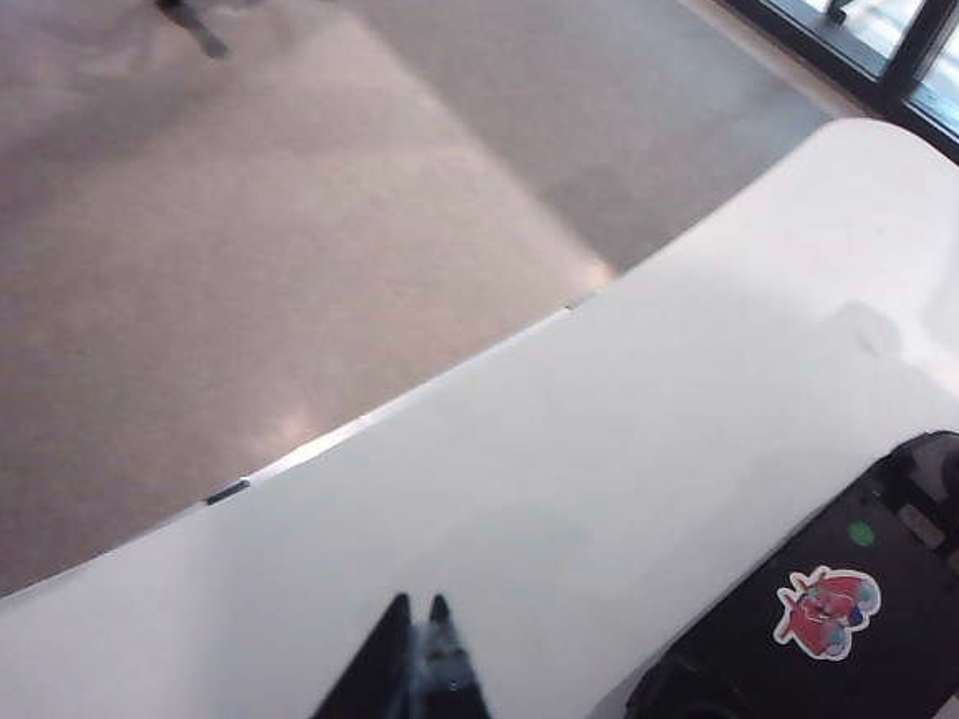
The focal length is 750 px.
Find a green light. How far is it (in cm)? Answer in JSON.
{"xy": [860, 532], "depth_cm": 32.6}
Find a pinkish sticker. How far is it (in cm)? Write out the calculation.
Pixel: (830, 603)
Edges: (818, 659), (833, 571)
Size in the image = sqrt((833 - 818)^2 + (659 - 571)^2) = 89 px
Physical size ≈ 3.6 cm
Depth = focal length * physical size / size in the image = 750 * 3.6 / 89 = 30.3 cm
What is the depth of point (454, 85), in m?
1.508
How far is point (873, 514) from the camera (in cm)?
33.1
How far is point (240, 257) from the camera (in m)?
1.261
